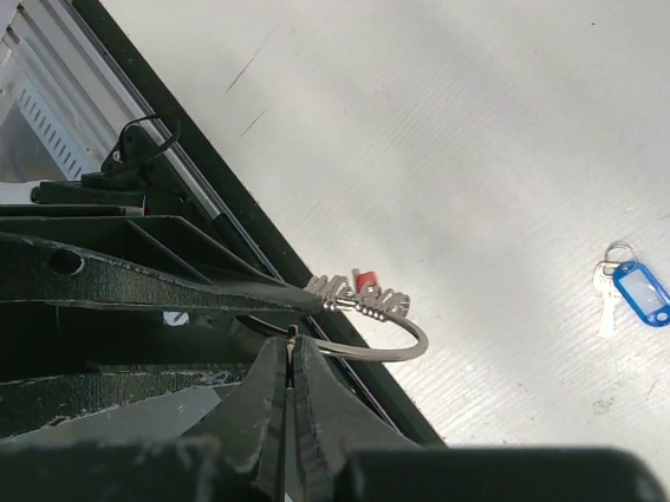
Q1. Horizontally, is the black strip to the left or right of the gripper in the frame?
A1. Right

Q2. In this photo, is the gripper on the left or the right side of the blue-tagged key?
A2. Left

Q3. quick one: in the image, would the black strip go down or up to get to the blue-tagged key?
A3. Up

